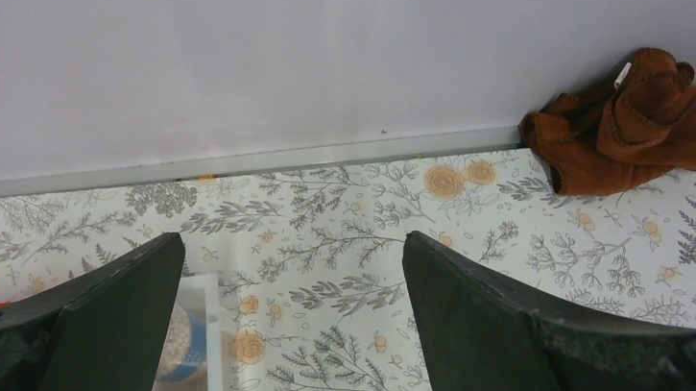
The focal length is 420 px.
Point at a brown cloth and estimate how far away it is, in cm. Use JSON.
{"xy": [612, 136], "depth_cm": 36.3}
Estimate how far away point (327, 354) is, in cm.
37.5
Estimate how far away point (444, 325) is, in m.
0.108
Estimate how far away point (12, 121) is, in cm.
39.8
